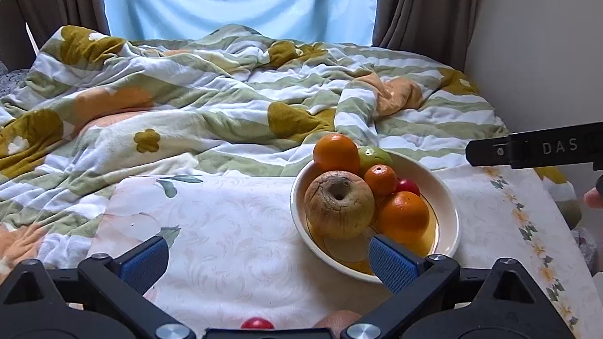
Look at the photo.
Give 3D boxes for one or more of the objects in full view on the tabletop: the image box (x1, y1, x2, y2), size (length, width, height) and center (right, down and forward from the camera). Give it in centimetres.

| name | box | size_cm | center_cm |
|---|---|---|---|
| brown round fruit | [304, 171, 375, 239] | [6.6, 5.3, 6.7] | [3.5, 4.9, 32.6] |

